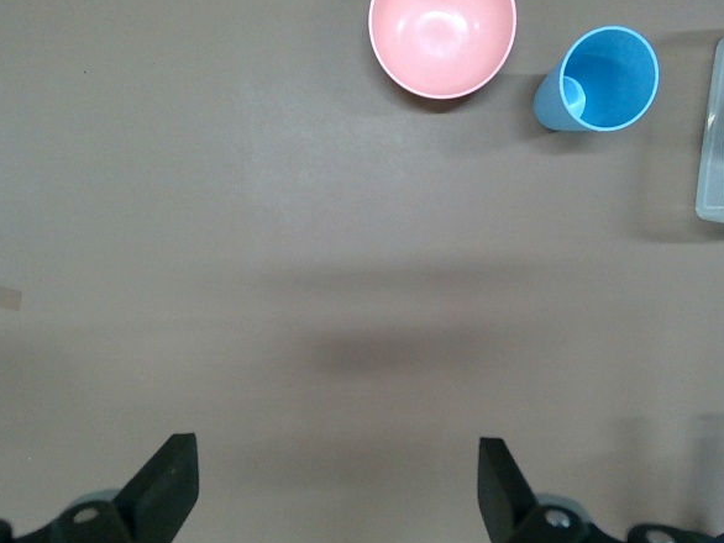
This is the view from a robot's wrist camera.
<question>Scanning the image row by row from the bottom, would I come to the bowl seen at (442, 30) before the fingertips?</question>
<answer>no</answer>
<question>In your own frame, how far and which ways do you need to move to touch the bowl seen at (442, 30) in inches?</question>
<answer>3.2 inches right, then 10.4 inches up, then 13.3 inches forward</answer>
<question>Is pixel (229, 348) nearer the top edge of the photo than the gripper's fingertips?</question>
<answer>yes</answer>
